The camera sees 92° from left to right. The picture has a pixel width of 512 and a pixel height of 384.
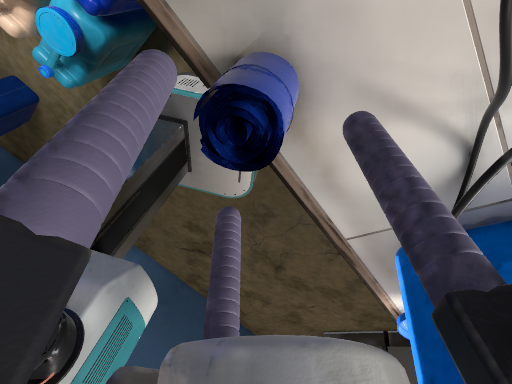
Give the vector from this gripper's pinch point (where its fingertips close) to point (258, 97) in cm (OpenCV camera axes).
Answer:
(0.5, -3.7, 3.0)

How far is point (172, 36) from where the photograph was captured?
0.24 m

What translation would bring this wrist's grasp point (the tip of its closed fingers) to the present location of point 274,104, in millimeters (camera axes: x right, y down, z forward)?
(16, -34, 35)

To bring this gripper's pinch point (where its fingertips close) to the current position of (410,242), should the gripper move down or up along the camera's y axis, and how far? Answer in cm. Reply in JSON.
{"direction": "down", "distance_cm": 4.2}

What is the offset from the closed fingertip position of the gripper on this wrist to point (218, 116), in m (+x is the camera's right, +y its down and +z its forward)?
(-0.027, -0.034, 0.062)

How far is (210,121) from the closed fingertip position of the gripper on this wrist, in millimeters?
69

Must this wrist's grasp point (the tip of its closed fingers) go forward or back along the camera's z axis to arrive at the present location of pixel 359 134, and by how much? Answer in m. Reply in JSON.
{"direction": "back", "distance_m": 0.028}

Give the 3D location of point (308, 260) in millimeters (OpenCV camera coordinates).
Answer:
(391, 510, 1852)

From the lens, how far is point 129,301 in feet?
1.74

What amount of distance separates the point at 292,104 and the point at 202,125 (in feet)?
0.25

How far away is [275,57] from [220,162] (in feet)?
0.35

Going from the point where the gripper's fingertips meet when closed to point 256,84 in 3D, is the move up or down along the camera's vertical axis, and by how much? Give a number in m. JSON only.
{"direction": "up", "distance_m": 0.047}

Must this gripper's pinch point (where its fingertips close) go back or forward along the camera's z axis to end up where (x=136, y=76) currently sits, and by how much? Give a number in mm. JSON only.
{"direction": "back", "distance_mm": 60}

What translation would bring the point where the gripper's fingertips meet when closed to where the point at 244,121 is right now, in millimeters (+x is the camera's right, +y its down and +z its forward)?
(-6, -25, 46)

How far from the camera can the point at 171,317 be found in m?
2.41

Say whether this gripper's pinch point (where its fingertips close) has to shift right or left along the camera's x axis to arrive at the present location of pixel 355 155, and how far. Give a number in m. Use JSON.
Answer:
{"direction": "right", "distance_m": 0.047}

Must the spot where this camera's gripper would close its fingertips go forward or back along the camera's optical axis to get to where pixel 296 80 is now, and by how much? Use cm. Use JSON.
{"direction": "forward", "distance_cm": 9.2}

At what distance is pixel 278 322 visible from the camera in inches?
107.44

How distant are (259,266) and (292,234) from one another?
1.784 ft

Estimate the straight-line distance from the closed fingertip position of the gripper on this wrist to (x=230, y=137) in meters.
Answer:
0.06
